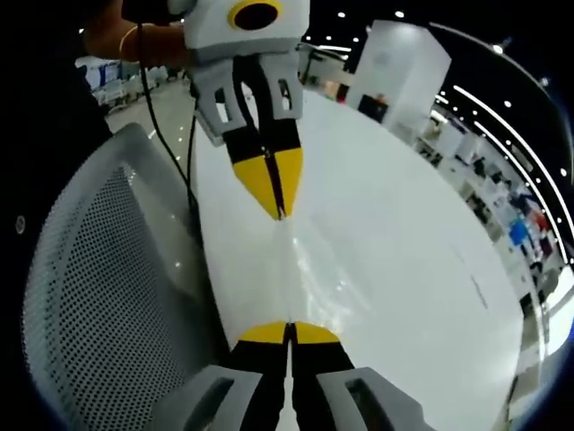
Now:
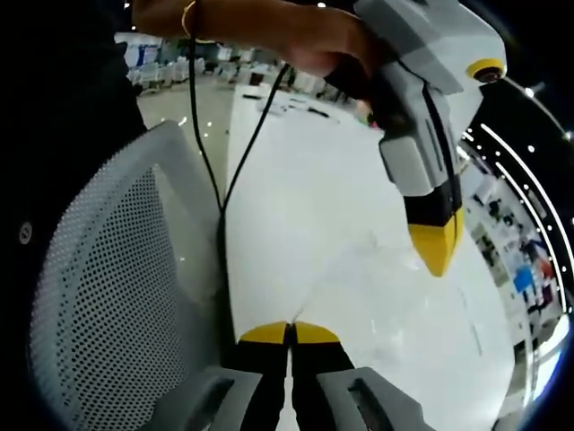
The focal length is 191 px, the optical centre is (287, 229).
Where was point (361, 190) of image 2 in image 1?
[334, 163]
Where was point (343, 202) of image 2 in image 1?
[314, 176]
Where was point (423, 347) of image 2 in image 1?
[423, 310]
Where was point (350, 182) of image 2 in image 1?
[321, 157]
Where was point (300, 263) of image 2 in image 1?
[274, 239]
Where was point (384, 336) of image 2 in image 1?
[376, 302]
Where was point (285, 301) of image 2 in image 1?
[263, 278]
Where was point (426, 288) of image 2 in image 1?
[415, 249]
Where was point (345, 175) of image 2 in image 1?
[315, 151]
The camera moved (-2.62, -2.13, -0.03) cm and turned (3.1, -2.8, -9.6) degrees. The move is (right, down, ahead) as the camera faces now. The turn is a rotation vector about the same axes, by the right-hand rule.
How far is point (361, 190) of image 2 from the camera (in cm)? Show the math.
In image 1: (334, 163)
Lens distortion: small
Corrected for the turn = (334, 163) rotated by (-3.1, 2.8, 9.6) degrees = (353, 183)
Shift in x = 353 − 361 = -8 px, too small to triangulate
Depth ≈ 46.5 cm
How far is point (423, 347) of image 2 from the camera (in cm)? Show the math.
In image 1: (423, 310)
Lens distortion: too large to triangulate
Depth ≈ 21.9 cm
